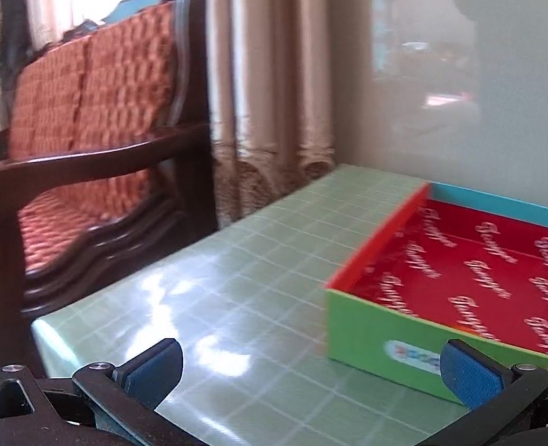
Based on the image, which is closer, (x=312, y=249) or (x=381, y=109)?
(x=312, y=249)

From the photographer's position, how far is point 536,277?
323 mm

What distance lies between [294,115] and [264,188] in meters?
0.140

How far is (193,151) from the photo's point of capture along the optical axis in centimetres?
74.0

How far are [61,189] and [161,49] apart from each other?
27.01 inches

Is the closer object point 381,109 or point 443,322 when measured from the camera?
point 443,322

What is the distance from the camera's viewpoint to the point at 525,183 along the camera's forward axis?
0.516 m

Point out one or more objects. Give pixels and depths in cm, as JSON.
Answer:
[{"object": "curtain", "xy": [261, 41], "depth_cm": 59.7}]

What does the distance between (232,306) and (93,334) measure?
121 mm

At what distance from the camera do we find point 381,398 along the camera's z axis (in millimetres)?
222

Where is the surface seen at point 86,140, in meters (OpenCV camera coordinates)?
(-0.522, -0.232, 0.994)

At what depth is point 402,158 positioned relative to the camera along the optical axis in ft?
2.135

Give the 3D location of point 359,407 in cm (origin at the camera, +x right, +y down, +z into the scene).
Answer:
(5.1, 11.3, 21.8)

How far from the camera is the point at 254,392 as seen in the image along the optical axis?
0.776 ft

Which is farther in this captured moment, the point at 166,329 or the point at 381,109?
the point at 381,109

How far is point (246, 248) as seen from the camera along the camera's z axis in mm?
411

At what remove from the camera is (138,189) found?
815 millimetres

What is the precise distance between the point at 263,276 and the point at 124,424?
0.969 ft
